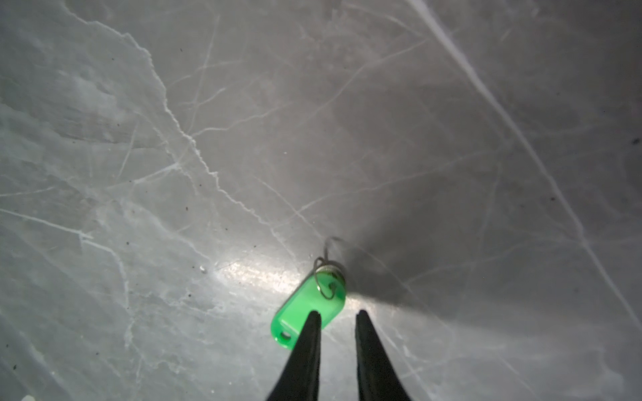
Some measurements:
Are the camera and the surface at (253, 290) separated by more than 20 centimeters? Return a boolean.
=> false
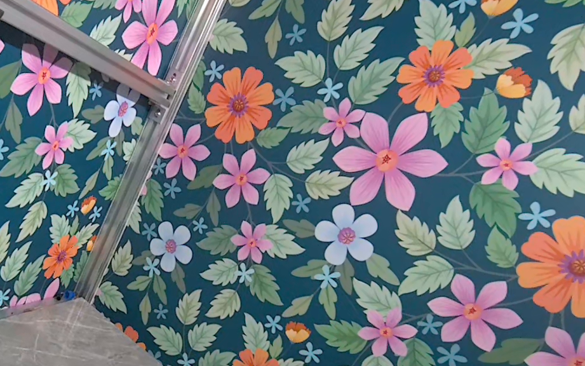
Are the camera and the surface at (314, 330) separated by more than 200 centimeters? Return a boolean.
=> false
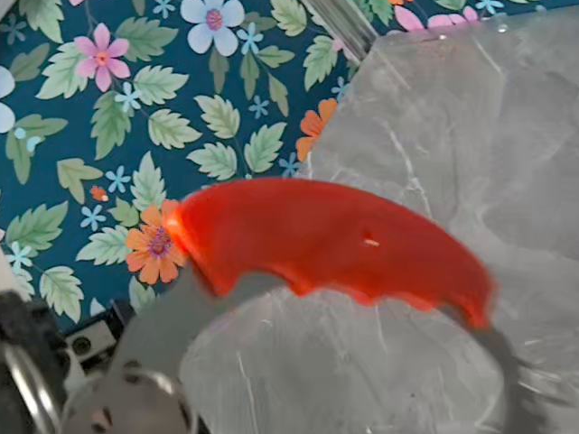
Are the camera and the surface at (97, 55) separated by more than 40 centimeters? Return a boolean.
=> true
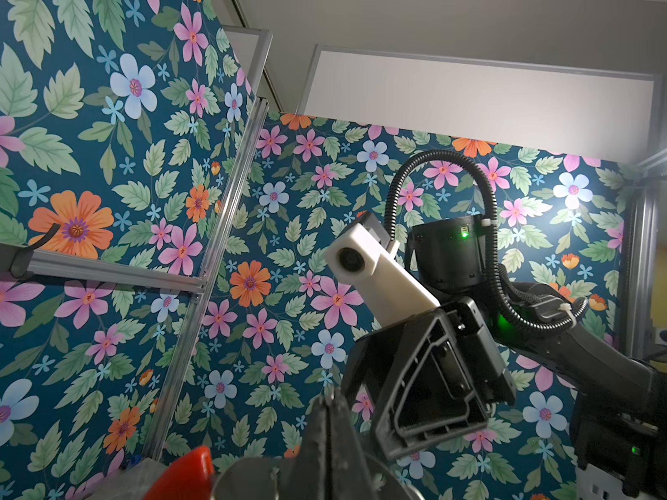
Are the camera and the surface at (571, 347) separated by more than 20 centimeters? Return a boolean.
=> true
